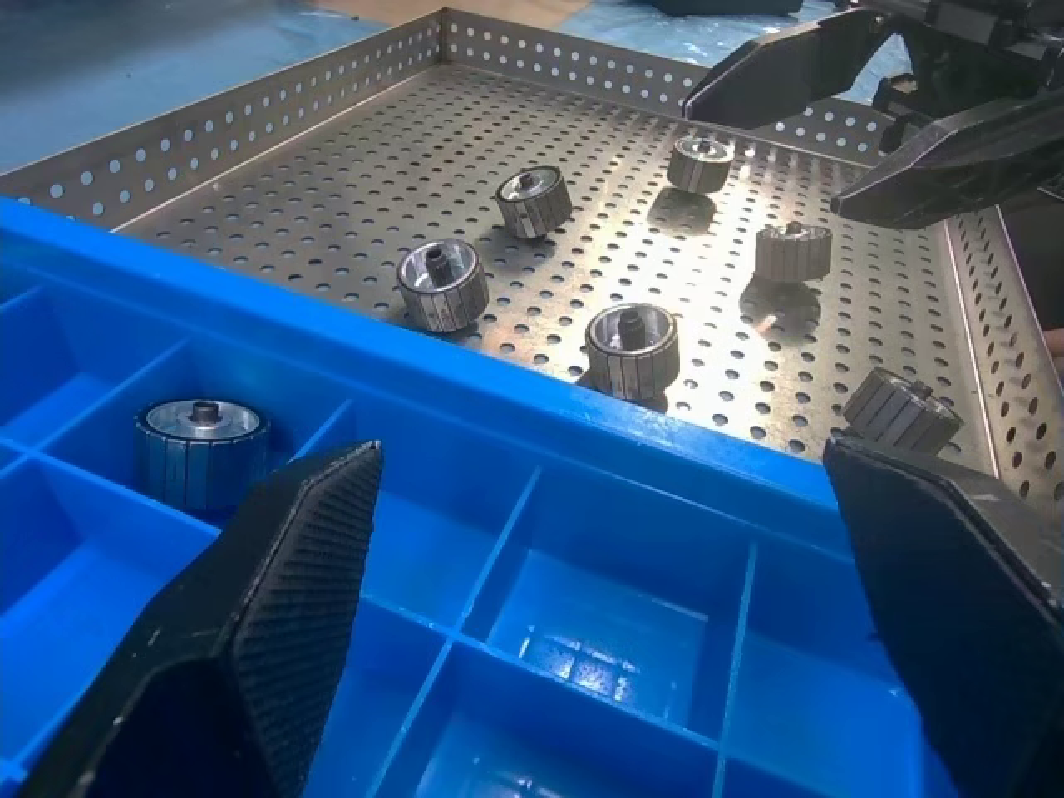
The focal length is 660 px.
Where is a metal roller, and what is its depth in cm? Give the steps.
Location: (441, 275)
Edges: (405, 299), (482, 273)
Apparent span = √((482 - 405)² + (299 - 273)²) = 81 px
Physical span ≈ 3.5 cm
Distance = focal length · physical span / apparent span = 660 · 3.5 / 81 = 28.5 cm
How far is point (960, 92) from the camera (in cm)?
20.5
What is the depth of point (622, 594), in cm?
18.4
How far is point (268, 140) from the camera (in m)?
0.395
